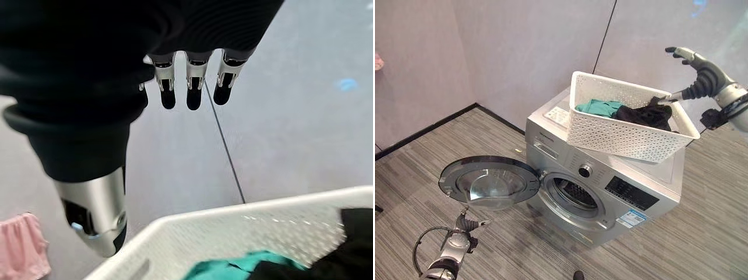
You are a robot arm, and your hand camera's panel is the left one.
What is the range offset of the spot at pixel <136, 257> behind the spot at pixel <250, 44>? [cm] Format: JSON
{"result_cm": 17.1}

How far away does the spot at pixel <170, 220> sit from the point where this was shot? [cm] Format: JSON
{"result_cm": 35.3}

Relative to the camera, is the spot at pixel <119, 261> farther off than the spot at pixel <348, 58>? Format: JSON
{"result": false}

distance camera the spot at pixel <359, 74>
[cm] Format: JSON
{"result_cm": 38.9}

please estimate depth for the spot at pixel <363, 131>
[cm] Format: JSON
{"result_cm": 39.8}

